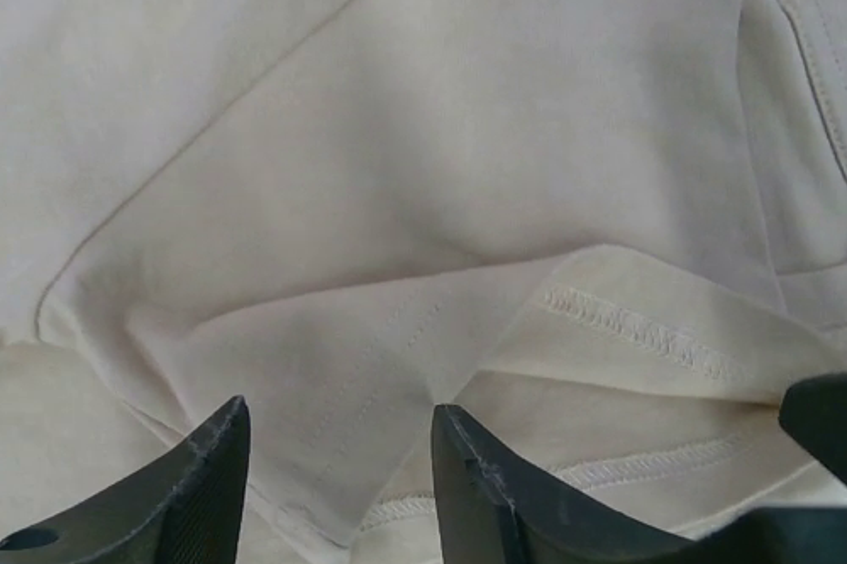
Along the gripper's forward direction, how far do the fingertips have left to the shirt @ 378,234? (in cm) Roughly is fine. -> 5 cm.
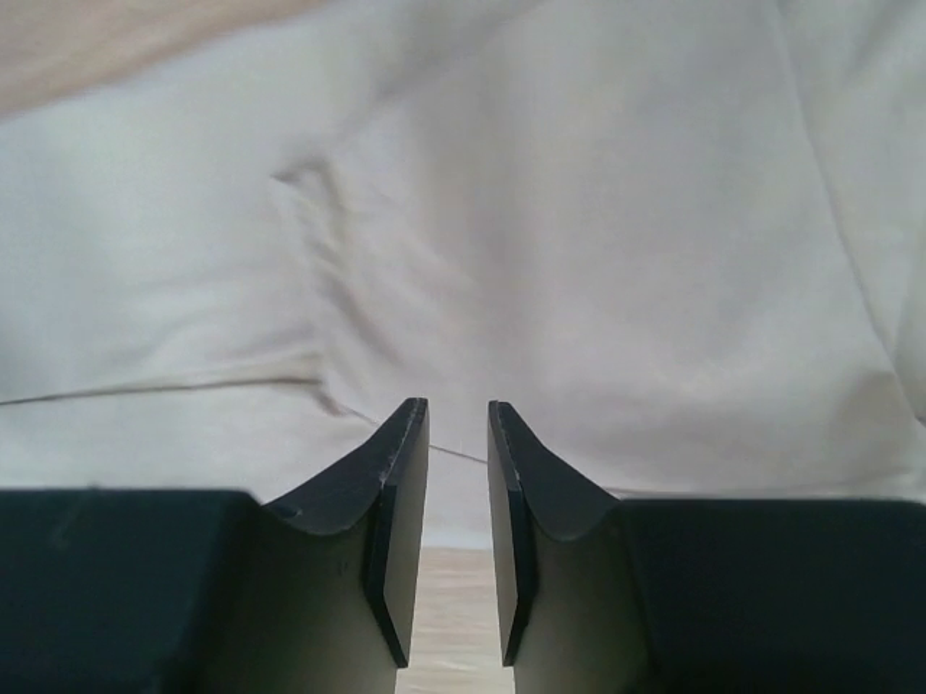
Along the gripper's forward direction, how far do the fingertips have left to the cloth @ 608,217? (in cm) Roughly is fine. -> 8 cm.
